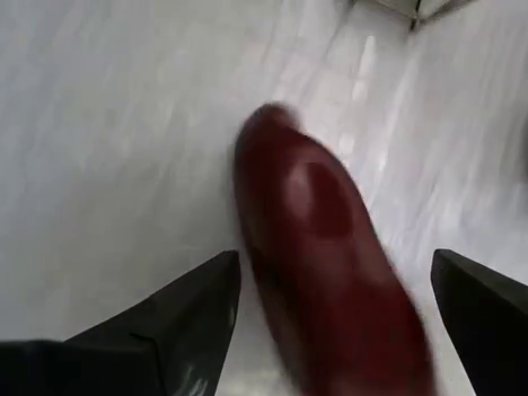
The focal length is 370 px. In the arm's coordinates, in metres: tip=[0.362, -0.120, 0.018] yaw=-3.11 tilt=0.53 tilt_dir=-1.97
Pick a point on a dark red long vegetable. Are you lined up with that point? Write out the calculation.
Dark red long vegetable: pixel (315, 242)
Going straight down, the gripper lands at: (333, 267)
Error right in the image ~ -0.005 m
Error up in the image ~ 0.007 m
Image right, in the arm's axes = (cos(yaw), sin(yaw)) = (cos(-3.11), sin(-3.11)) = (-1.000, -0.032)
Image up, in the arm's axes = (-sin(yaw), cos(yaw)) = (0.032, -1.000)
Move = error right * image right + error up * image up = -0.005 * (-1.000, -0.032) + 0.007 * (0.032, -1.000) = (0.005, -0.007) m
Target = tip + move = (0.362, -0.120) + (0.005, -0.007) = (0.367, -0.127) m
Length of the move = sqrt(0.005**2 + (-0.007)**2) = 0.009 m
Lined up (within 0.02 m)? 0.009 < 0.02, so yes
